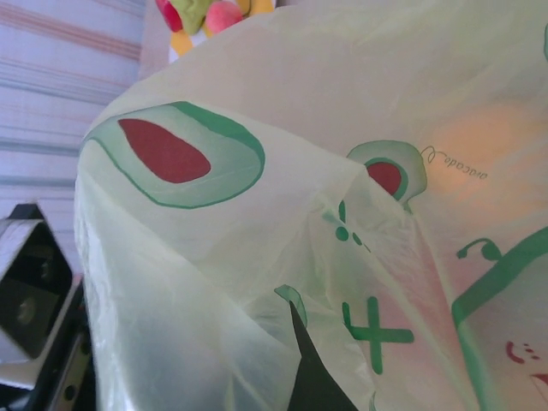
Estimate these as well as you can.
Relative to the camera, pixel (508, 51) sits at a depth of 196 millimeters.
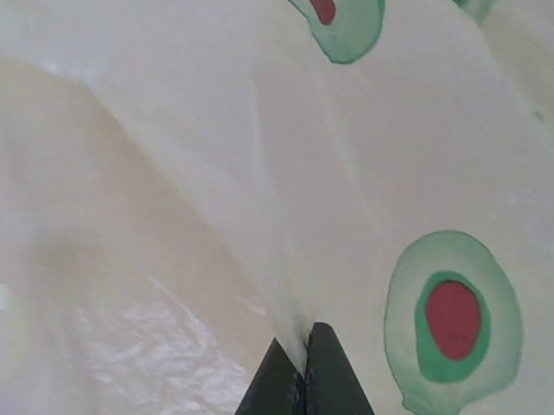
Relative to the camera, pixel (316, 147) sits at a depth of 241 millimeters.
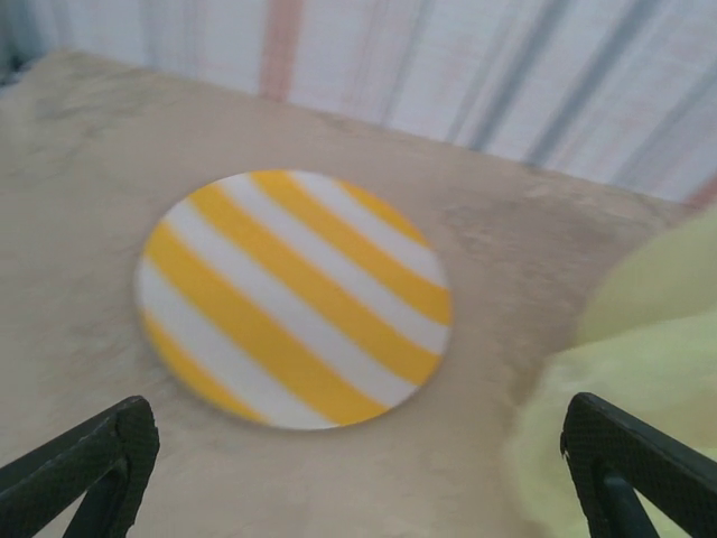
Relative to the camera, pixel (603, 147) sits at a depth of 562 millimeters.
